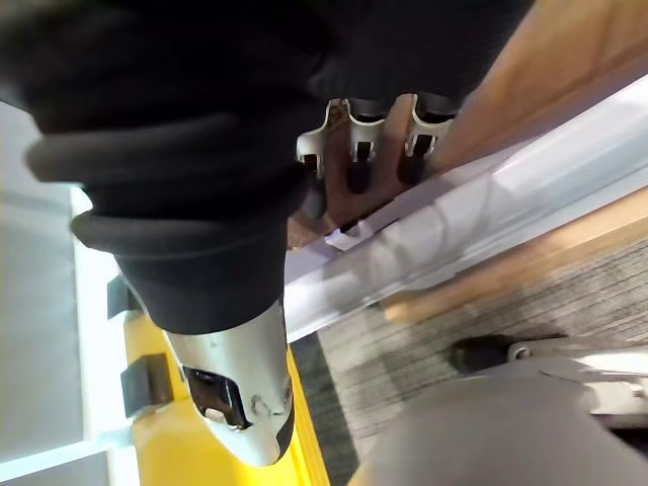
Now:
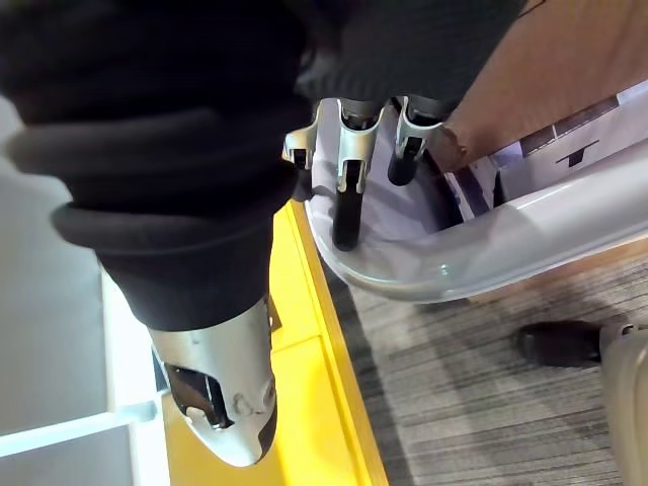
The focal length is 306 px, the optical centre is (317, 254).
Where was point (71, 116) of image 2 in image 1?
on the gripper
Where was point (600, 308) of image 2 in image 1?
[519, 321]
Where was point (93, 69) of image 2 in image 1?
on the gripper
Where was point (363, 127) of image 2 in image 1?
on the gripper
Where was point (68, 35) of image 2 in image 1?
on the gripper
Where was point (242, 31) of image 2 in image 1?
on the gripper
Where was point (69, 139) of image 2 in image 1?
on the gripper
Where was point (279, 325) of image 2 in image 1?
hidden
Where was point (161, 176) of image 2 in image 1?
on the gripper
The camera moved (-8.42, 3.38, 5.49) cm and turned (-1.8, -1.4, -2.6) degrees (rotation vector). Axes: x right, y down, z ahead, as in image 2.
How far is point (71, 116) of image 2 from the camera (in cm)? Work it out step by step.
Same point in image 1: it moves with the camera, so can't triangulate
Depth by eye ≈ 4.7 cm
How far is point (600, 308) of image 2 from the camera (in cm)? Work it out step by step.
Same point in image 1: (519, 321)
Lens distortion: small
Corrected for the turn = (519, 321) rotated by (1.8, 1.4, 2.6) degrees = (525, 321)
Disparity in x = 525 - 600 = -75 px
Pixels from centre = 525 - 317 = 208 px
Depth = (focal length · move right - pixels from centre · move ahead) / disparity = (306 · (-8.42) - 208 · 5.49) / (-75) = (-2576.52 - 1141.92) / (-75) = -3718.44 / (-75) = 49.6 cm
